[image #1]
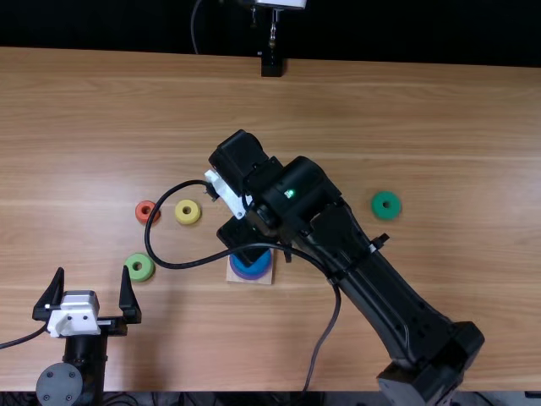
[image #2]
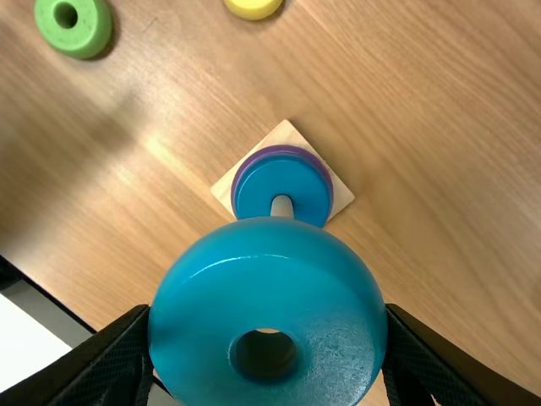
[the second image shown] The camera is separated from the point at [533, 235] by 28.4 centimeters.
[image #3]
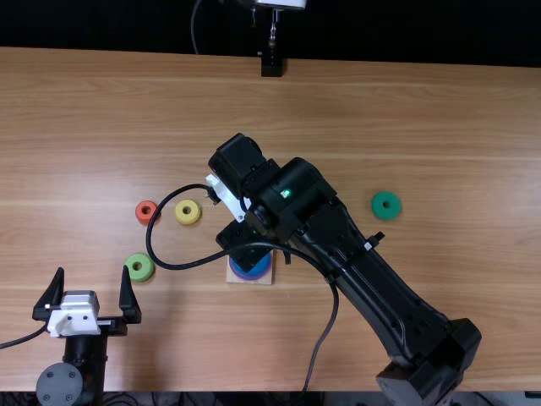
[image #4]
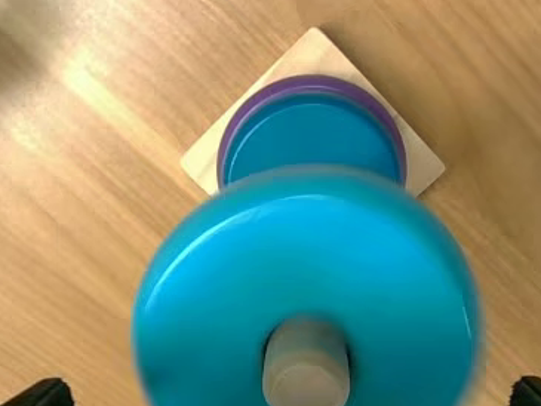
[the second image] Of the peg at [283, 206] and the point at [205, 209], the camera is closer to the peg at [283, 206].
